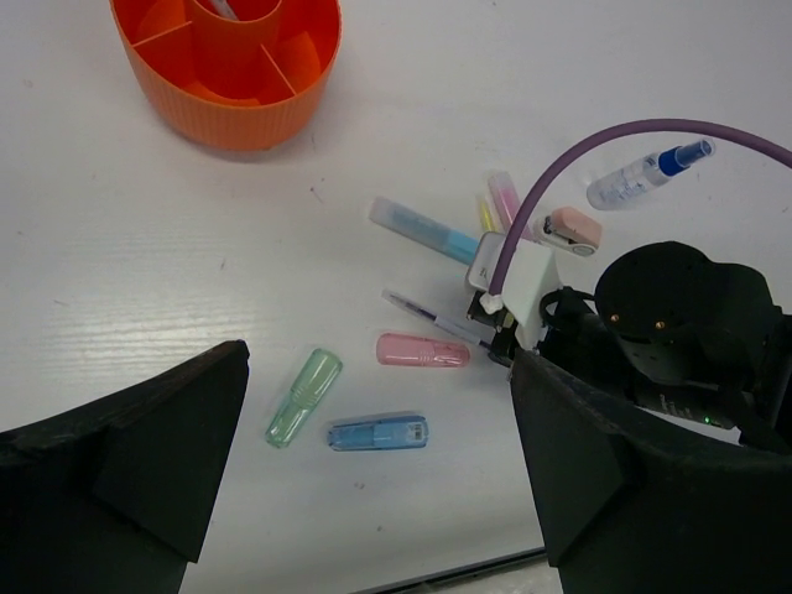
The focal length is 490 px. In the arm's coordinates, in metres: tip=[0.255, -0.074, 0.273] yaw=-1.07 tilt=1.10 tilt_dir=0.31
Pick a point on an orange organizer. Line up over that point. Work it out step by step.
Orange organizer: pixel (229, 63)
Going straight down, the gripper lands at: (282, 376)
Error right in the picture ≈ -0.056 m
Error up in the picture ≈ 0.215 m
Picture right, in the arm's axes = (cos(yaw), sin(yaw)) = (cos(-1.07), sin(-1.07)) = (0.480, -0.877)
Picture up, in the arm's axes = (-sin(yaw), cos(yaw)) = (0.877, 0.480)
Move = error right × picture right + error up × picture up = -0.056 × (0.480, -0.877) + 0.215 × (0.877, 0.480) = (0.162, 0.152) m
Target = tip + move = (0.255, -0.074) + (0.162, 0.152) = (0.417, 0.078) m
Length of the move = √(0.162² + 0.152²) = 0.222 m
Lined up already (within 0.02 m)? 0.222 ≥ 0.02, so no
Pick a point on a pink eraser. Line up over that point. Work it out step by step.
Pink eraser: pixel (572, 230)
Going straight down, the gripper lands at: (282, 376)
Error right in the picture ≈ 0.261 m
Error up in the picture ≈ 0.139 m
Picture right, in the arm's axes = (cos(yaw), sin(yaw)) = (cos(-1.07), sin(-1.07)) = (0.480, -0.877)
Picture up, in the arm's axes = (-sin(yaw), cos(yaw)) = (0.877, 0.480)
Move = error right × picture right + error up × picture up = 0.261 × (0.480, -0.877) + 0.139 × (0.877, 0.480) = (0.247, -0.162) m
Target = tip + move = (0.255, -0.074) + (0.247, -0.162) = (0.502, -0.236) m
Length of the move = √(0.247² + (-0.162)²) = 0.295 m
Lined up already (within 0.02 m)? 0.295 ≥ 0.02, so no
